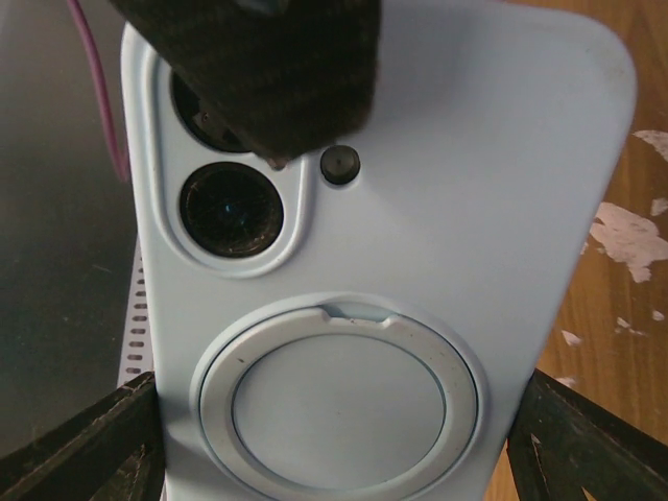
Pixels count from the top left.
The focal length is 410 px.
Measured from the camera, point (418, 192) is 6.3 cm away.
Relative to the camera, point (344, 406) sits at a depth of 7.9 cm.
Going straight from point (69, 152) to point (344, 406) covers 50.3 cm.
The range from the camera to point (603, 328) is 21.6 cm.
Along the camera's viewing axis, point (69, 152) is 45.6 cm out.
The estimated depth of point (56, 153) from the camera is 46.6 cm.
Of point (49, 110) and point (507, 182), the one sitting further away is point (49, 110).
